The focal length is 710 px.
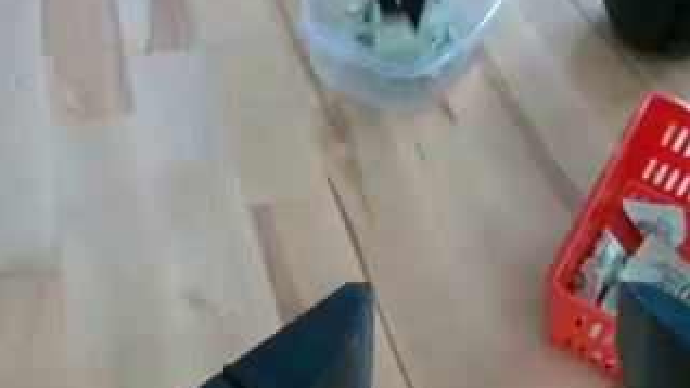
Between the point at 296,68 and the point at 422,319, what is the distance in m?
0.18

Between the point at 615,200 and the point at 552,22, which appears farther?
the point at 552,22

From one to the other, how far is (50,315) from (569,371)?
0.761 feet

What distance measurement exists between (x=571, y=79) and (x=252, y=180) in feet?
0.72

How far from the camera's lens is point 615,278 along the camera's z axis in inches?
13.14

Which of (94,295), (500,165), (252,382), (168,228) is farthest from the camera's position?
(500,165)

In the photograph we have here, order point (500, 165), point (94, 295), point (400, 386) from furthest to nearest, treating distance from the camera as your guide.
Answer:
point (500, 165) → point (94, 295) → point (400, 386)

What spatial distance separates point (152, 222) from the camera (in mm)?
361

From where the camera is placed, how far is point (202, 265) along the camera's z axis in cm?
34.7

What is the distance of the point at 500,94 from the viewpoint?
0.44 m

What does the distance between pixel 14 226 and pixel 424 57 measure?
0.23 metres

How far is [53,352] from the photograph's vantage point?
0.32 metres

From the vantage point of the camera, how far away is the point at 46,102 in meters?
0.41

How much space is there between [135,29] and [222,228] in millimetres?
164

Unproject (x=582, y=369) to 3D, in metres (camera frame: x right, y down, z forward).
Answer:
(0.110, 0.082, 0.317)

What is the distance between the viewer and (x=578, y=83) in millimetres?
447

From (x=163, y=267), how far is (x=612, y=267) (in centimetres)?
21.5

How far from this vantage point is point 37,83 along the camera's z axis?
41.9 cm

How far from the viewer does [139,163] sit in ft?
1.26

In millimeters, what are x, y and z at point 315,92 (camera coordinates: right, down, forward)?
(-16, -60, 428)

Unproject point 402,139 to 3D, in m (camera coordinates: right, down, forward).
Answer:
(0.034, -0.031, 0.406)

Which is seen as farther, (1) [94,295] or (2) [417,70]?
(2) [417,70]
